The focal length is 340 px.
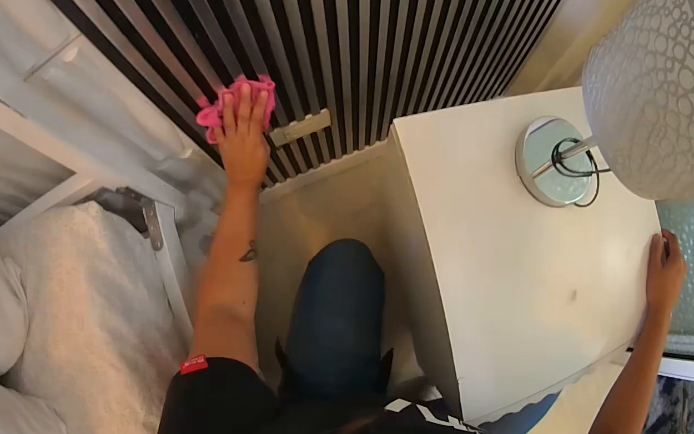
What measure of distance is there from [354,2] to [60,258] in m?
0.772

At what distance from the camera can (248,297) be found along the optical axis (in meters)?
0.402

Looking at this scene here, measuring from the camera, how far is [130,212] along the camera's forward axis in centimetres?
59.0

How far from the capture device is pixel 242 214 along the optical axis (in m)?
0.464

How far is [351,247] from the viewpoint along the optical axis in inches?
26.13

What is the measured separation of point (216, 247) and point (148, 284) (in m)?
0.108

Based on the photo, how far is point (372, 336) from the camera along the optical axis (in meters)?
0.590

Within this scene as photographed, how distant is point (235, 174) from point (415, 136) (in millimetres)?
263

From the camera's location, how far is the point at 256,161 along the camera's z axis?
1.585 ft

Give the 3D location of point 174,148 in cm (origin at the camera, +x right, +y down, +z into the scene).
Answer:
(-27.6, -10.8, 49.1)

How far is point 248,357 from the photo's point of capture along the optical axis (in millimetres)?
303

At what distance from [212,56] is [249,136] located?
141 millimetres

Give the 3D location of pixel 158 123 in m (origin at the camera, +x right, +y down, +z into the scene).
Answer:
(-0.265, -0.131, 0.416)

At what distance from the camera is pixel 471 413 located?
34.2 centimetres

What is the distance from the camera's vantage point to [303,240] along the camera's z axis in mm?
886

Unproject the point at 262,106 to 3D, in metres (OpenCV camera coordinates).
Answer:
(-0.119, -0.156, 0.457)
